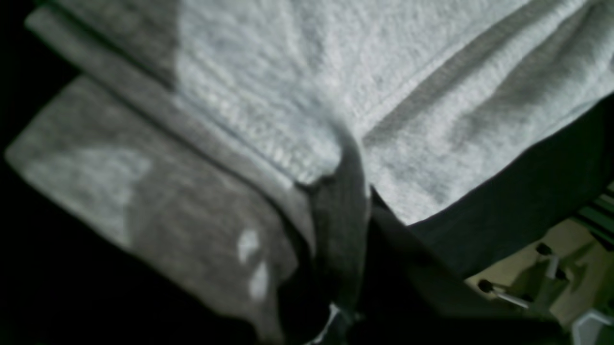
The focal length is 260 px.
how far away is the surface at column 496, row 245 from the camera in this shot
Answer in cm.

about 21 centimetres

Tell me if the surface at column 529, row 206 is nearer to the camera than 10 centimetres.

no

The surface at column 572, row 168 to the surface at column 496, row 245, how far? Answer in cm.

about 8 centimetres

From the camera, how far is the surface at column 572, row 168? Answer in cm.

about 19 centimetres

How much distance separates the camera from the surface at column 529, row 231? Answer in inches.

about 8 inches

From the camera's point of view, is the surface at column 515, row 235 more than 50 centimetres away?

no

